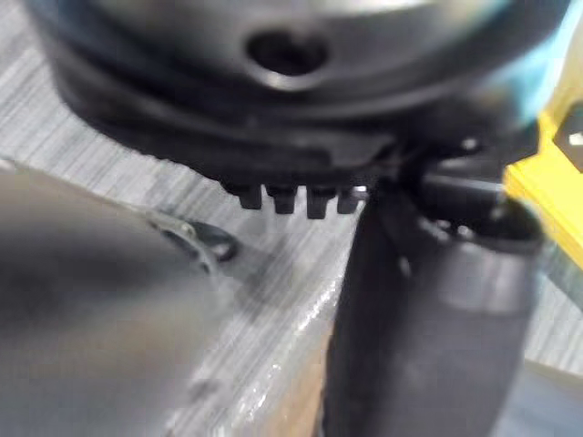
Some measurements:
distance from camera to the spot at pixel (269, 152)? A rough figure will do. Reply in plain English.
I'd estimate 5 cm.

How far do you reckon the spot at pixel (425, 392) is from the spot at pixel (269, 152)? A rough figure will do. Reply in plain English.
Just about 5 cm.

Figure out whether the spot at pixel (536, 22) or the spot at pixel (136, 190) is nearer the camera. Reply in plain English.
Pretty sure it's the spot at pixel (536, 22).

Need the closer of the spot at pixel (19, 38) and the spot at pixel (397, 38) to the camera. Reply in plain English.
It looks like the spot at pixel (397, 38) is nearer.

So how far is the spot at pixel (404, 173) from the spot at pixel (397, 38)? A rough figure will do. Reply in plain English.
About 2 cm, straight-line.

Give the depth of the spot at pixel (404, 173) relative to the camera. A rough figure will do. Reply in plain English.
Its depth is about 5 cm.

